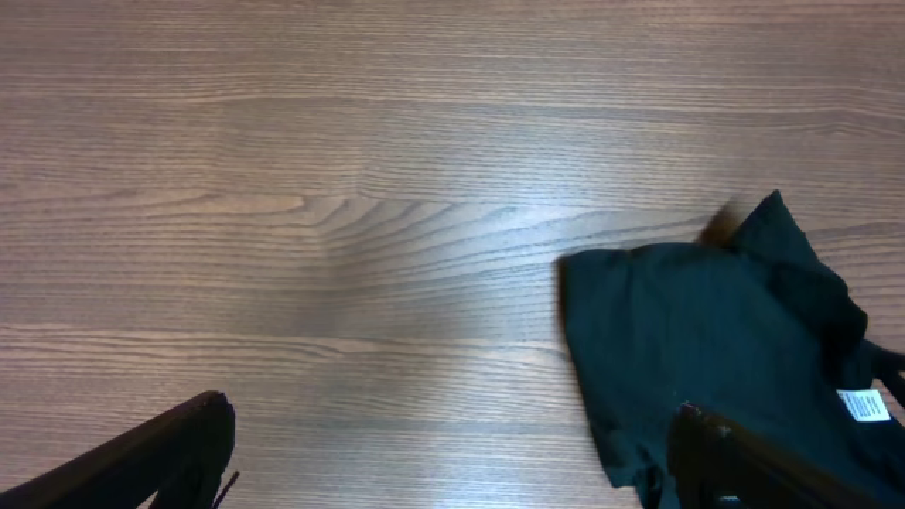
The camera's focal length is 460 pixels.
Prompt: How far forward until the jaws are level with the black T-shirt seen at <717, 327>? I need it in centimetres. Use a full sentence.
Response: Moving straight along its axis, the tool tip reaches the level of the black T-shirt seen at <717, 327> after 24.8 cm.

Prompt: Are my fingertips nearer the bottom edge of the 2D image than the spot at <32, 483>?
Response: No.

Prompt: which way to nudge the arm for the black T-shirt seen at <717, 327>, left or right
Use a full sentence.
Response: The side of the gripper that the black T-shirt seen at <717, 327> is on is the right.

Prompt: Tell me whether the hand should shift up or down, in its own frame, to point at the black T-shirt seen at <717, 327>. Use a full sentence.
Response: For pointing at the black T-shirt seen at <717, 327>, the required vertical shift in the end effector's frame is down.

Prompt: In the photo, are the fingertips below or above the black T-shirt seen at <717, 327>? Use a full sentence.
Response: In the photo, the fingertips are below the black T-shirt seen at <717, 327>.

